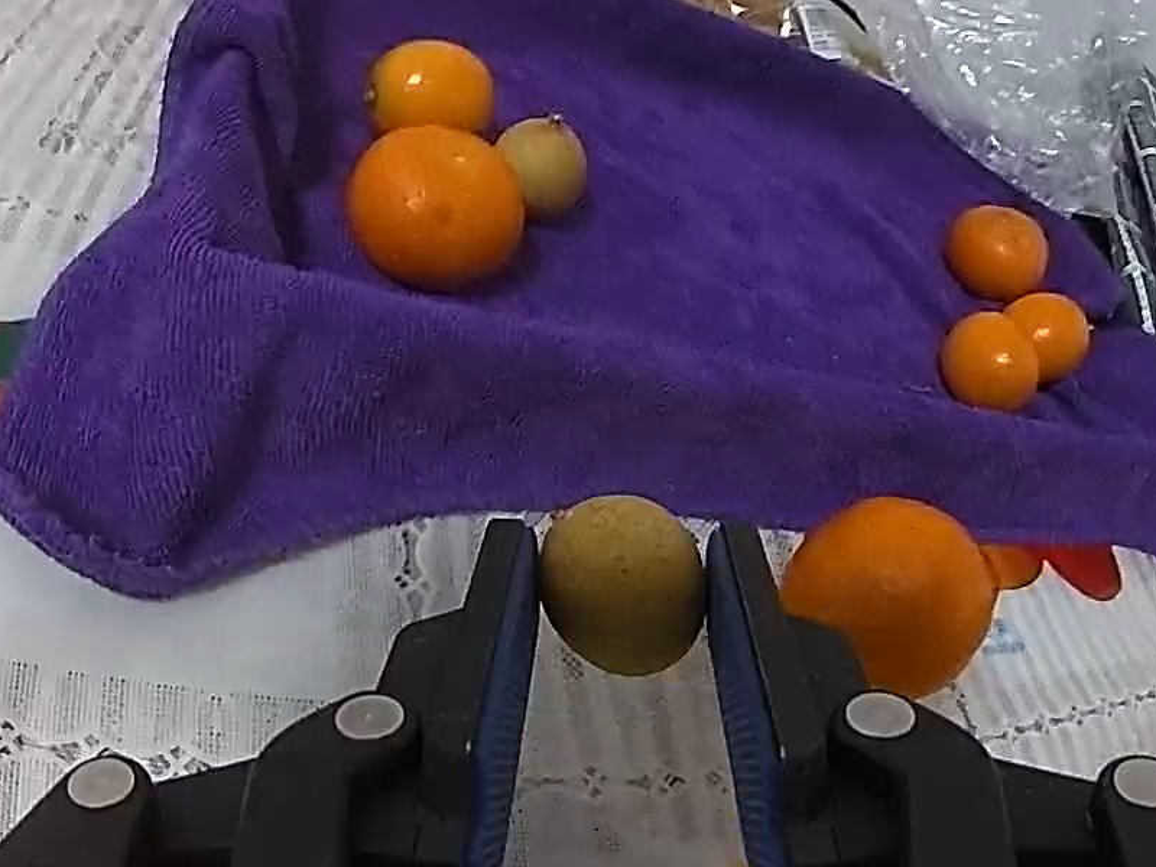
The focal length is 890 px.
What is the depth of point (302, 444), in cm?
14.2
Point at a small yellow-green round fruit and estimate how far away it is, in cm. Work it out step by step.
Position in the image: (620, 572)
Edge pixels: (621, 496), (621, 674)
Apparent size = 674 − 496 = 178 px
Physical size ≈ 2.4 cm
Distance from the camera = focal length × physical size / apparent size = 890 × 2.4 / 178 = 12.0 cm
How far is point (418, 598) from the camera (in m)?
0.151
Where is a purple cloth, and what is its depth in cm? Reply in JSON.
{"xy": [218, 398], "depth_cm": 13.0}
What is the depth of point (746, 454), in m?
0.181
